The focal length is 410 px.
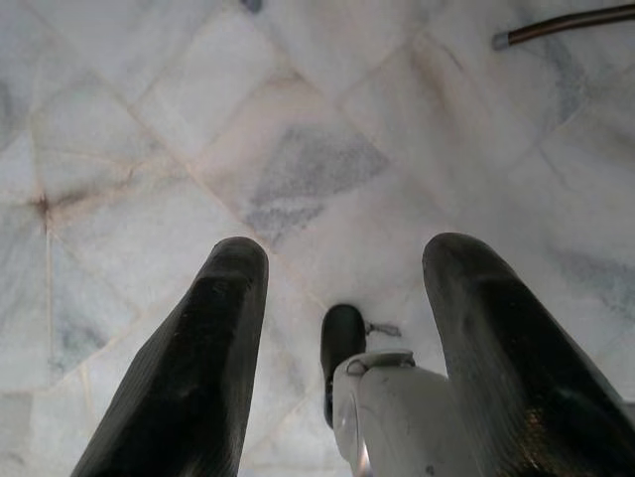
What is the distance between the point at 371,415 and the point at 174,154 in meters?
0.543

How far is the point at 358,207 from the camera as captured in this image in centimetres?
63.8

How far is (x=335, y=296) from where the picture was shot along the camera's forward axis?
630mm

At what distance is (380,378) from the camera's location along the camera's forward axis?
275 millimetres

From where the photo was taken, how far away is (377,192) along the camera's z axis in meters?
0.639

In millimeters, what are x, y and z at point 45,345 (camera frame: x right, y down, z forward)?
(-441, 170, 639)

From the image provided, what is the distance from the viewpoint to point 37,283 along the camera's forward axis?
0.644m

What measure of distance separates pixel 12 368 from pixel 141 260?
27.0 cm

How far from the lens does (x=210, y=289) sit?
7.0 cm

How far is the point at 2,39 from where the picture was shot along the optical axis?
666mm

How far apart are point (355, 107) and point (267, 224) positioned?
235 mm

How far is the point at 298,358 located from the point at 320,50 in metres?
0.496

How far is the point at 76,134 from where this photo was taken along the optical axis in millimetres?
655

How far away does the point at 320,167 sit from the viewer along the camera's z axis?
2.109ft

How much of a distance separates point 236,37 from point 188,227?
0.322 m

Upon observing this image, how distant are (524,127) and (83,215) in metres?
0.726

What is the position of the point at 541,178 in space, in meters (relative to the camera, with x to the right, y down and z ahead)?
(0.352, -0.096, 0.637)

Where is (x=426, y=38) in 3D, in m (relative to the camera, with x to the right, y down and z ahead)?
(0.173, -0.328, 0.653)
